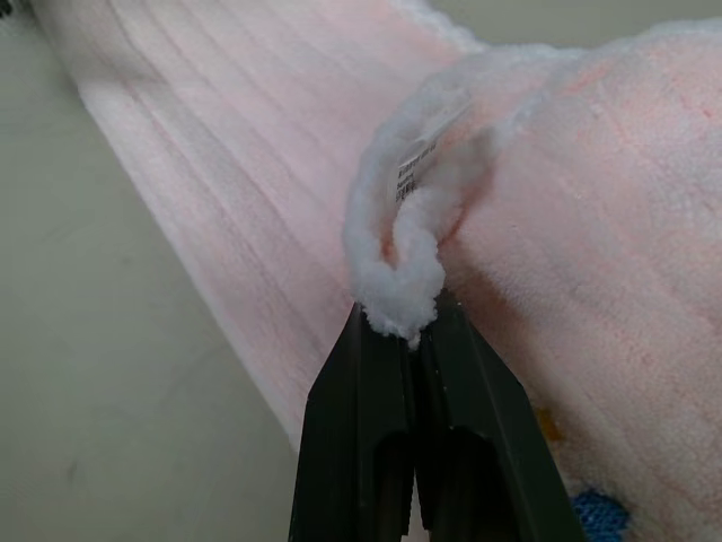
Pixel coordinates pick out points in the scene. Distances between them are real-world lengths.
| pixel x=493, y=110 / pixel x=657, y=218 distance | 3.9 cm |
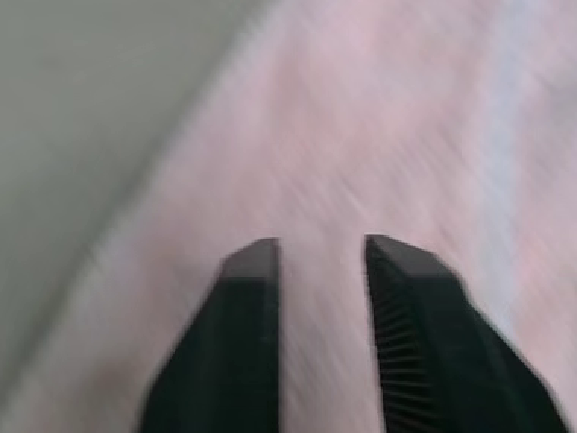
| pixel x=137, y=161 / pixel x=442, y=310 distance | 10.5 cm |
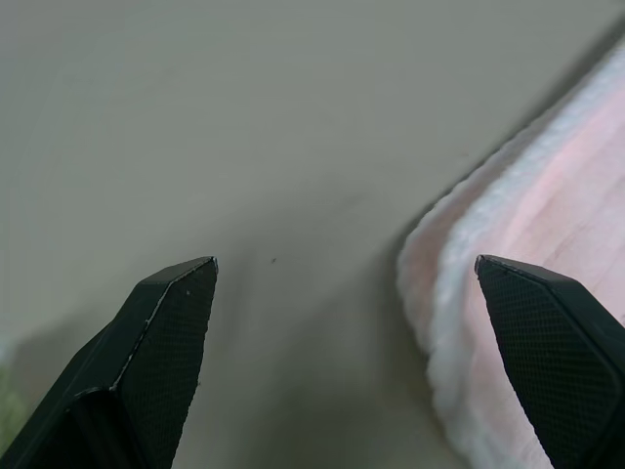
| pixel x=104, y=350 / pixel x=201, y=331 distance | 3.1 cm |
